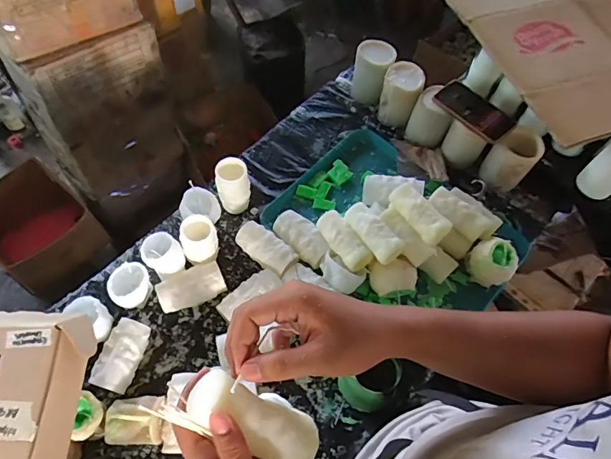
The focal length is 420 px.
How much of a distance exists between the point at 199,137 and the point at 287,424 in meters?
1.403

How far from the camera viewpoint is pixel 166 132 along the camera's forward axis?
1393 millimetres

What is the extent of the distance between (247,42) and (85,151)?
0.761 m

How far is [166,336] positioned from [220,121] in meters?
1.163

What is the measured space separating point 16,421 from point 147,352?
0.763ft

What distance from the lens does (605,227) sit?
904mm

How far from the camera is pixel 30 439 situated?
504 millimetres

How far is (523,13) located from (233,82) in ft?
3.387

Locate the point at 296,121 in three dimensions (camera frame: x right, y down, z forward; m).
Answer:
(-0.022, -0.244, 0.986)

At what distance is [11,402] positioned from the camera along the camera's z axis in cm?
52.2

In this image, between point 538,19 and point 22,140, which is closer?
point 538,19

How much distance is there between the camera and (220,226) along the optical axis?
2.776ft

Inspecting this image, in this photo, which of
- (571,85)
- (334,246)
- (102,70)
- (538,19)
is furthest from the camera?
(102,70)

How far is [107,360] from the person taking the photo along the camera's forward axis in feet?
2.161

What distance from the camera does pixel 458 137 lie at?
0.908 meters

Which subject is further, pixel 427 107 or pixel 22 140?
pixel 22 140

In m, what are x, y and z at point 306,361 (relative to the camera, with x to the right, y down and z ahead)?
(0.001, 0.100, 0.314)

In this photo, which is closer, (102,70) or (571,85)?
(571,85)

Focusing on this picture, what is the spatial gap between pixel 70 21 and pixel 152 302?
73.8 centimetres

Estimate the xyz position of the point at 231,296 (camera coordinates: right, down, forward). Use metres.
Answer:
(-0.133, 0.120, 0.745)

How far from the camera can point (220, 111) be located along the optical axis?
170.1 cm

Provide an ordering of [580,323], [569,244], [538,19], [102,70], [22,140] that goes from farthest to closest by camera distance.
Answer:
[22,140] > [569,244] > [102,70] > [538,19] > [580,323]

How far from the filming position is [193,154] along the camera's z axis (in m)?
1.543
